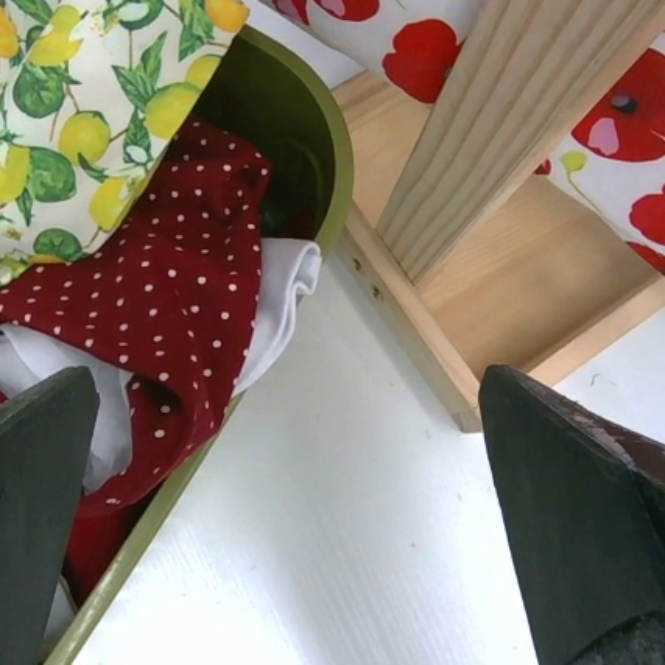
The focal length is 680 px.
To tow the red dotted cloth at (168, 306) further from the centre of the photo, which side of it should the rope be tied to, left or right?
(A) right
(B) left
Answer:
(B)
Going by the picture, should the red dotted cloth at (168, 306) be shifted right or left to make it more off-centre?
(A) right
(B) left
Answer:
(B)
